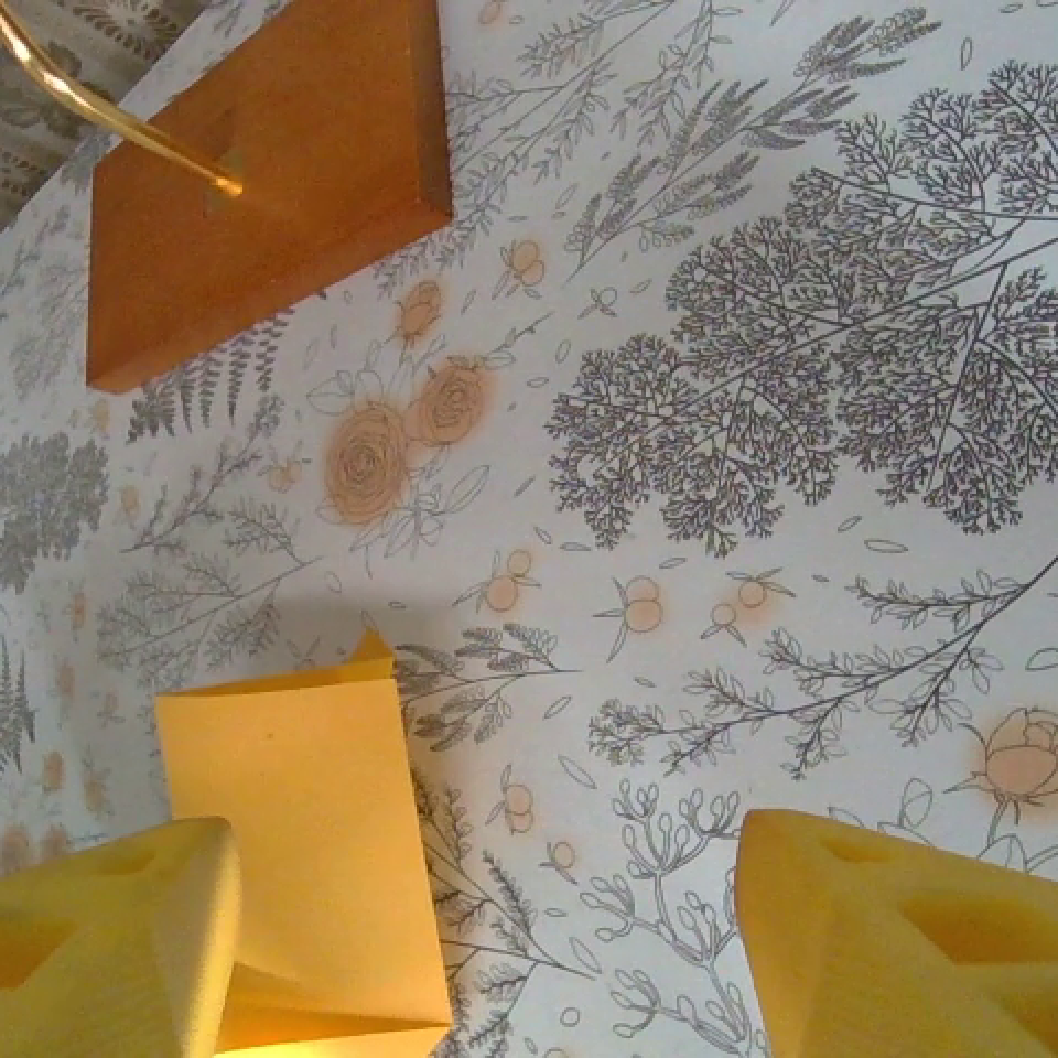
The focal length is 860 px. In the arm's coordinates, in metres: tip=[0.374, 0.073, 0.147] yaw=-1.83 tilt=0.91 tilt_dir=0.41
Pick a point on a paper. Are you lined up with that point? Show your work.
Paper: pixel (298, 759)
Spot straight below the gripper: (849, 784)
Error right in the image ≈ -0.142 m
Error up in the image ≈ 0.007 m
Image right, in the arm's axes = (cos(yaw), sin(yaw)) = (cos(-1.83), sin(-1.83)) = (-0.256, -0.967)
Image up, in the arm's axes = (-sin(yaw), cos(yaw)) = (0.967, -0.256)
Move = error right × image right + error up × image up = -0.142 × (-0.256, -0.967) + 0.007 × (0.967, -0.256) = (0.043, 0.136) m
New position = tip + move = (0.374, 0.073) + (0.043, 0.136) = (0.417, 0.209) m
Length of the move = √(0.043² + 0.136²) = 0.143 m
Lined up (within 0.02 m)? 0.143 ≥ 0.02, so no
